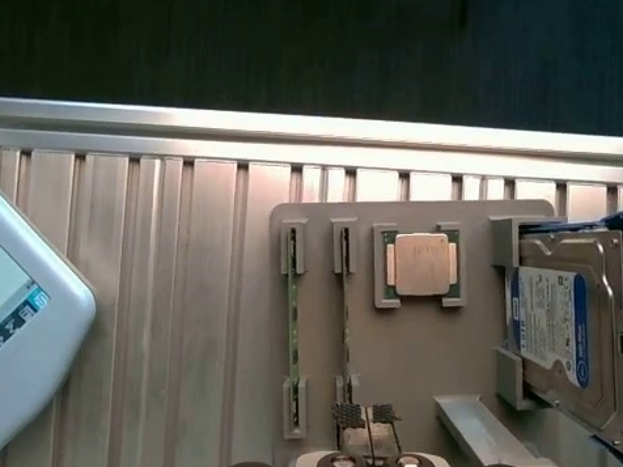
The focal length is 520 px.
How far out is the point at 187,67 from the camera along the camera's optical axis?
1243mm

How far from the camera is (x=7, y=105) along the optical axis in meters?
0.386

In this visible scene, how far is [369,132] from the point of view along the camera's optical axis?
1.255 feet

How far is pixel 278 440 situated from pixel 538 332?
0.195 metres

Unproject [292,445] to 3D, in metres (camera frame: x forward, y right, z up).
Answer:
(0.368, -0.013, -0.150)

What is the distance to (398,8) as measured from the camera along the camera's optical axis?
1250mm

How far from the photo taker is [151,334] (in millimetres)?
383

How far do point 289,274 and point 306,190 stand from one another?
7.0cm

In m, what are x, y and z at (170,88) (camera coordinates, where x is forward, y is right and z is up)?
(1.240, -0.334, 0.348)

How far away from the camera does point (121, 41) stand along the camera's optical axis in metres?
1.247

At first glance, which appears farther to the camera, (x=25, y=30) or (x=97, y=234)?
(x=25, y=30)

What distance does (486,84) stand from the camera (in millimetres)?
1241

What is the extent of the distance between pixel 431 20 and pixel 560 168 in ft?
3.278

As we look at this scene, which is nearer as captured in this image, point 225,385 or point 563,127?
point 225,385

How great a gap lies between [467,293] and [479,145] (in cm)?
11.1

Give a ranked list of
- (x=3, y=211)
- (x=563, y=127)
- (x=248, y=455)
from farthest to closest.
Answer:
(x=563, y=127) → (x=248, y=455) → (x=3, y=211)

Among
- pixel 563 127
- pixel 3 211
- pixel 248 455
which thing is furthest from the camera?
pixel 563 127

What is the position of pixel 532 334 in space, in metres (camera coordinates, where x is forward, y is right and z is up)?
(0.319, 0.139, -0.064)

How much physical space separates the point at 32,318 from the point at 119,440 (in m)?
0.109

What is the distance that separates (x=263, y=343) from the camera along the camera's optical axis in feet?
1.243

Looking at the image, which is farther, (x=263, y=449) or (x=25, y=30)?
(x=25, y=30)

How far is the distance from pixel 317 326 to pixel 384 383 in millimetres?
63

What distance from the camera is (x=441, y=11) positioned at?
125.0cm
